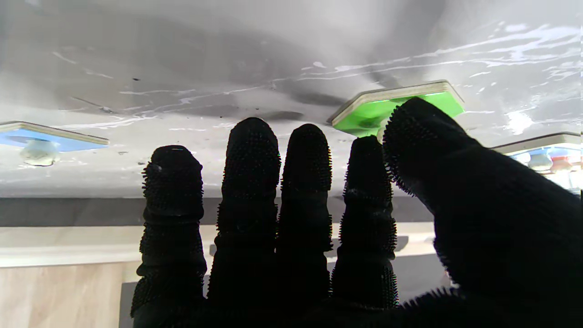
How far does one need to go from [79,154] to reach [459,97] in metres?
0.200

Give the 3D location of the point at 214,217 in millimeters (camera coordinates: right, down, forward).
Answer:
(-152, 106, 520)

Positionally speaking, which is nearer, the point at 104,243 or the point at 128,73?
the point at 128,73

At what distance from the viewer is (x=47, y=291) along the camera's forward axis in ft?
1.294

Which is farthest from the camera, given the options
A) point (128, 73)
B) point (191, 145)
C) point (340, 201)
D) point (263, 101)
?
point (340, 201)

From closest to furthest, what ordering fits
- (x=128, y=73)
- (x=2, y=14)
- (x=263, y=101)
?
1. (x=2, y=14)
2. (x=128, y=73)
3. (x=263, y=101)

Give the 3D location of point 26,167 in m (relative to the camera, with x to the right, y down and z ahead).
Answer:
(-0.191, 0.001, 0.179)

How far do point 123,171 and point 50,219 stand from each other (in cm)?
33.9

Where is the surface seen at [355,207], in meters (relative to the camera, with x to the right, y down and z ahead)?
(0.030, 0.018, 0.111)

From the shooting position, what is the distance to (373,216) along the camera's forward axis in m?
0.107

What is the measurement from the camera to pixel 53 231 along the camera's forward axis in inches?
16.16

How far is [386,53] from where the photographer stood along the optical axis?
0.208 ft

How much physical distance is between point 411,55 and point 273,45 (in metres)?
0.036

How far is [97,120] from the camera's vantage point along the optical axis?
0.099 metres

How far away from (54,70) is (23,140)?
73mm

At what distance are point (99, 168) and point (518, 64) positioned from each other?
0.248 meters

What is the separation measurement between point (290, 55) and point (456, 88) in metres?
0.060

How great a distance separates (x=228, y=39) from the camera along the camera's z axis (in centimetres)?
5.6

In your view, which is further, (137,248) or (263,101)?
(137,248)

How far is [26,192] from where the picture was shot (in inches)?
13.28

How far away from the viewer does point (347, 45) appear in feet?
0.197

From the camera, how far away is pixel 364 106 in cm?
8.9

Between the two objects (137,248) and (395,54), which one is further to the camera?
(137,248)
